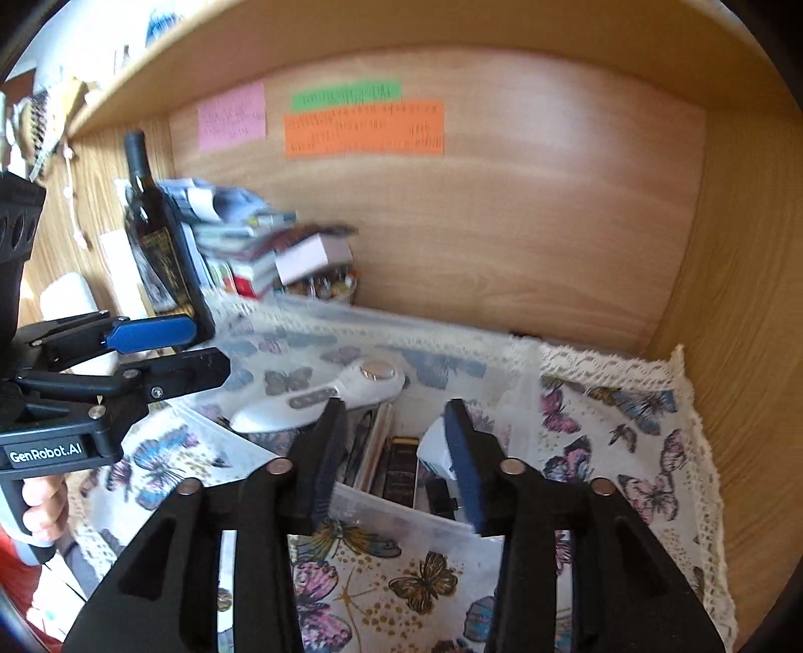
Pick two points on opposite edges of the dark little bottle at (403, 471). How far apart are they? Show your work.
True size ≈ 2.5 cm
Opposite edges: (384, 469), (417, 473)
Size in the image = √((417 - 384)² + (473 - 469)²) = 33 px
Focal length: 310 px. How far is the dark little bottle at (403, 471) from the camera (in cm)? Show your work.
Distance = focal length × true size / size in the image = 310 × 2.5 / 33 = 23.5 cm
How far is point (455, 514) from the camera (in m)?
0.190
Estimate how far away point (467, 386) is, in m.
0.293
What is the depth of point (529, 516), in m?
0.057
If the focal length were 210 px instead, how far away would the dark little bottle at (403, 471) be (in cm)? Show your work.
Distance = focal length × true size / size in the image = 210 × 2.5 / 33 = 15.9 cm
